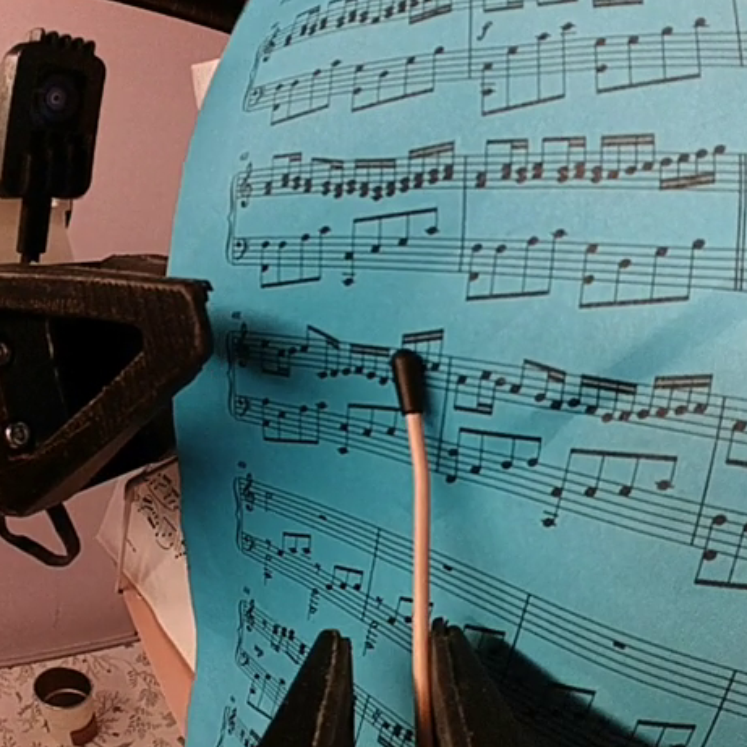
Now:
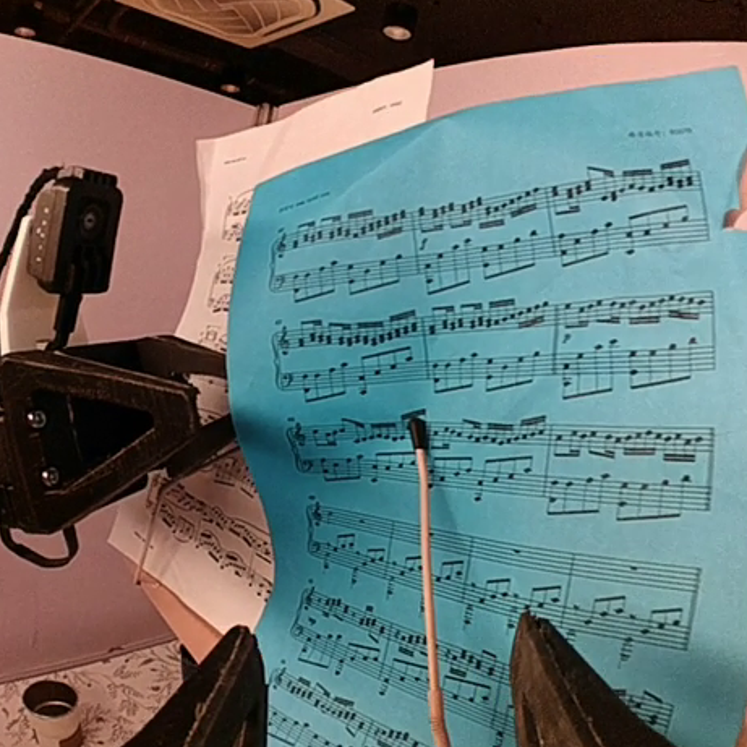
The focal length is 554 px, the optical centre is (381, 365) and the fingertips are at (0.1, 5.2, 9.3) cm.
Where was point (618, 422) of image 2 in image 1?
out of view
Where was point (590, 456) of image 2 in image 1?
out of view
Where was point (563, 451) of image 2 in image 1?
[744, 455]
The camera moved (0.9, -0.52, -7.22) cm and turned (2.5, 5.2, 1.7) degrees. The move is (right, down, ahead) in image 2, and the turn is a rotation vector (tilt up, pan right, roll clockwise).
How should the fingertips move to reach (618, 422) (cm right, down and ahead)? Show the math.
Match in image 1: out of view, so can't triangulate
Estimated depth ≈ 15.5 cm
Right of the camera ≈ 7.1 cm
Down from the camera ≈ 1.7 cm
From the fingertips = (right, down, depth) − fingertips = (7.1, 1.7, 15.5) − (0.1, 5.2, 9.3) = (7.0, -3.5, 6.2) cm
Is that point where the fingertips would close? no
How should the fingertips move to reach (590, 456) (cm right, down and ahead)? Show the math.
Match in image 1: out of view, so can't triangulate
Estimated depth ≈ 15.9 cm
Right of the camera ≈ 6.4 cm
Down from the camera ≈ 2.7 cm
From the fingertips = (right, down, depth) − fingertips = (6.4, 2.7, 15.9) − (0.1, 5.2, 9.3) = (6.3, -2.5, 6.6) cm
Is that point where the fingertips would close? no
